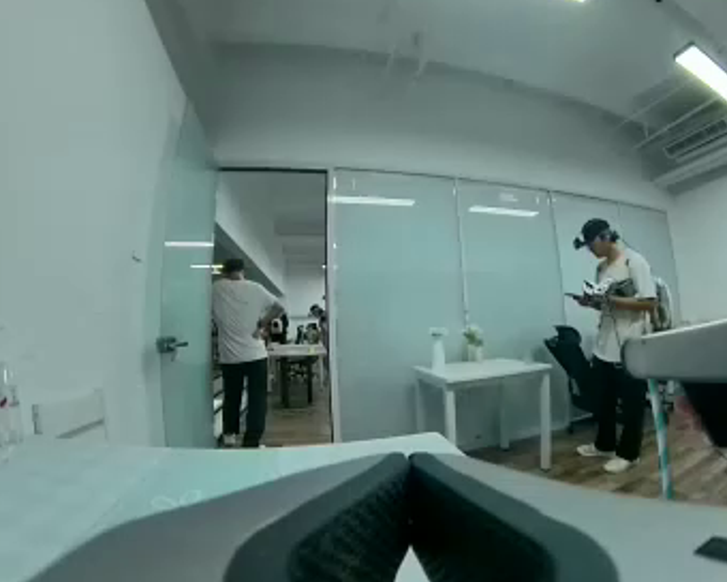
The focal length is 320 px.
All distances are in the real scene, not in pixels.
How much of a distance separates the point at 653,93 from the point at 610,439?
3589mm

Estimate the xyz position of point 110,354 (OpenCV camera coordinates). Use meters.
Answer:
(-1.026, 0.249, 1.146)

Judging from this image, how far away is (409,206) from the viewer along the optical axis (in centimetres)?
255.7

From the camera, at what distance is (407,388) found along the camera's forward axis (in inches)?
93.83

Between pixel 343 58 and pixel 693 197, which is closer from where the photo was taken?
pixel 343 58

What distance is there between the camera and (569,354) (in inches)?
87.89

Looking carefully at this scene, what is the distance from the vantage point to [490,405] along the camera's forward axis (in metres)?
2.43

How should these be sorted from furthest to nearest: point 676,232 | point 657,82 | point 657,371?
point 676,232, point 657,82, point 657,371

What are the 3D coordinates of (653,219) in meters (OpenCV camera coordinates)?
(3.646, -0.935, 3.087)

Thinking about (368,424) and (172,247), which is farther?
(368,424)

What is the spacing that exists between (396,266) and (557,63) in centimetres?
244.4

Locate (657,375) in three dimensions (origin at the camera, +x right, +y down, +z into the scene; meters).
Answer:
(0.157, 0.047, 0.129)

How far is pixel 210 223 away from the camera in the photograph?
224.8 centimetres

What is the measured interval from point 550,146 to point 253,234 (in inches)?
140.50

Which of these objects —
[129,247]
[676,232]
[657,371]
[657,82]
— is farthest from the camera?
[676,232]

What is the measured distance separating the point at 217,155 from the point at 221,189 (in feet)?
1.92

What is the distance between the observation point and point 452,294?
2525mm

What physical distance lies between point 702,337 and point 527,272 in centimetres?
286.5

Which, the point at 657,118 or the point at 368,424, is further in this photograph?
the point at 657,118

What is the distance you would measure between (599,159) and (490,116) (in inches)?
60.30

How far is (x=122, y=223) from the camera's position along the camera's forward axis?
4.076 feet

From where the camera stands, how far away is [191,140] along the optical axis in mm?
1749

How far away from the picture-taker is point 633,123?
3.06 m
